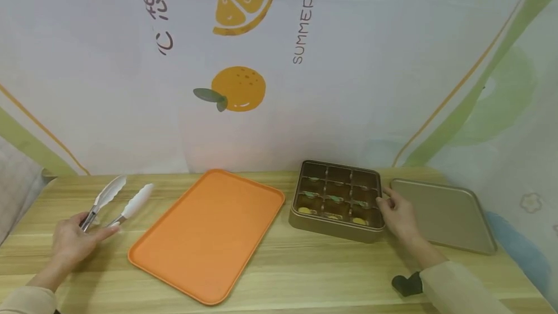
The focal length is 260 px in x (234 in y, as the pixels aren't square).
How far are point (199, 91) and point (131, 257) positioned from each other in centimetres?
36.3

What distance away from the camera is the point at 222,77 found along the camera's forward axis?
1.445 ft

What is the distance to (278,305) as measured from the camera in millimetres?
433

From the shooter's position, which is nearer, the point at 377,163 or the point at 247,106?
the point at 247,106

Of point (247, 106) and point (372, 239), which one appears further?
point (372, 239)

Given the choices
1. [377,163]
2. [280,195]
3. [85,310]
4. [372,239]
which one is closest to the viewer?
[85,310]

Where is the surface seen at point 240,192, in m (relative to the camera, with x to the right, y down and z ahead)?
(-0.091, 0.093, 0.612)

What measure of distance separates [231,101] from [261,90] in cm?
5.8

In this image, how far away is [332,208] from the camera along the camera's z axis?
1.947ft

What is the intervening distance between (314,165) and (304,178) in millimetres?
54

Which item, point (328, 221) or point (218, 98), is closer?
point (218, 98)

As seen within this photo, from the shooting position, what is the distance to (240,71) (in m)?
0.44

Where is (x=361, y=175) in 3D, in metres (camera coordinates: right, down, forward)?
(0.200, 0.050, 0.665)

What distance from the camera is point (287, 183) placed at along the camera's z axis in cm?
66.6

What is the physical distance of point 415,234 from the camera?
0.47 m

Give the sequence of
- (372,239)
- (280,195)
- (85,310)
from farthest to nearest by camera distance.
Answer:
(280,195)
(372,239)
(85,310)

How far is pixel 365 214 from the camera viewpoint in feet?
1.91

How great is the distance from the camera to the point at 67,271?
0.36 metres

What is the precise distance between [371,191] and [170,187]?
1.529ft

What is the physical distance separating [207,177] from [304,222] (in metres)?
0.26

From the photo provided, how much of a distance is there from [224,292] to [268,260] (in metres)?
0.10

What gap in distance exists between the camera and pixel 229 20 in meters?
0.38

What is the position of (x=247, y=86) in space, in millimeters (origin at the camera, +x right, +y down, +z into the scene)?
(-56, -137, 462)
